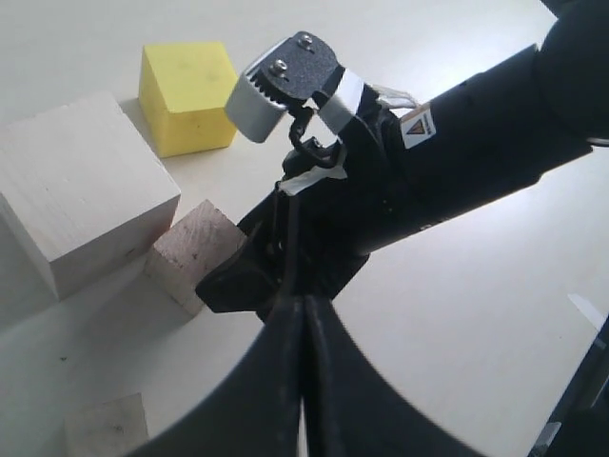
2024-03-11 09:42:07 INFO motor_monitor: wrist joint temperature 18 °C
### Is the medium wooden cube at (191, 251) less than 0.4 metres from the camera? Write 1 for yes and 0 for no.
1

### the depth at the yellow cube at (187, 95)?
roughly 0.332 metres

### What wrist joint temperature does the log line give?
The wrist joint temperature is 18 °C.

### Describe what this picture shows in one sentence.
A black robotic hand reaches for one of several blocks on a pale surface.

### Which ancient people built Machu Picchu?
The Inca

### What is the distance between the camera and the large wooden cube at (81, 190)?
roughly 0.255 metres

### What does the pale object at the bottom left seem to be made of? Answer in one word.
Wood

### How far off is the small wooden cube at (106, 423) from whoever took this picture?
roughly 0.249 metres

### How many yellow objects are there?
There is one yellow object.

